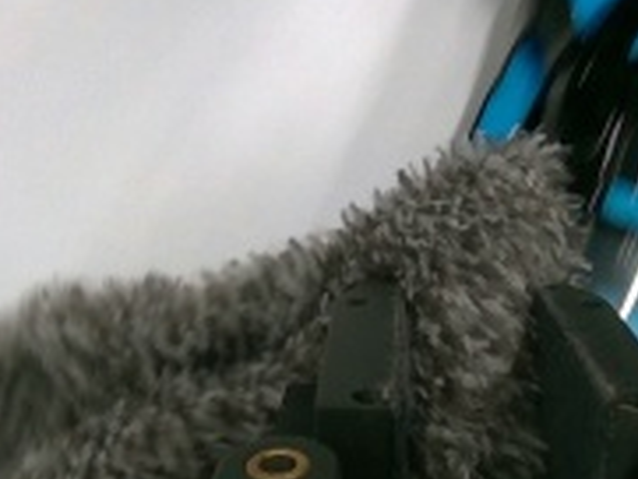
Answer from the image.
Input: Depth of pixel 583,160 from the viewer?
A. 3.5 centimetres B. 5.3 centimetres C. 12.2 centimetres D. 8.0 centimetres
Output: C. 12.2 centimetres
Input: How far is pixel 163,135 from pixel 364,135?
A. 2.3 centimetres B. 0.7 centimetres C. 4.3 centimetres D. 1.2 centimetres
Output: C. 4.3 centimetres
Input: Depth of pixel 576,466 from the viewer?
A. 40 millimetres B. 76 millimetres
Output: B. 76 millimetres
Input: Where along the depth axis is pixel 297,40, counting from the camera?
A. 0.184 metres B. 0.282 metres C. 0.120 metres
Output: A. 0.184 metres
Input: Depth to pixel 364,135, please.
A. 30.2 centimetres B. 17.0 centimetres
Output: B. 17.0 centimetres
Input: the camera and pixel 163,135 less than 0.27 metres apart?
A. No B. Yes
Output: B. Yes
